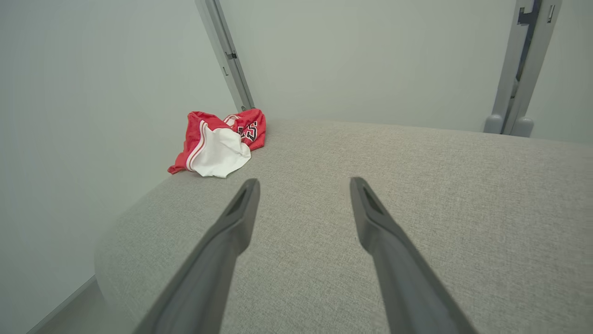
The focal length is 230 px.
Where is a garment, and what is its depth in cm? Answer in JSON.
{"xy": [221, 142], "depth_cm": 46.1}
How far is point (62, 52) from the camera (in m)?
0.555
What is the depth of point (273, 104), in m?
1.093
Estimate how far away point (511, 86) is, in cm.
57.1
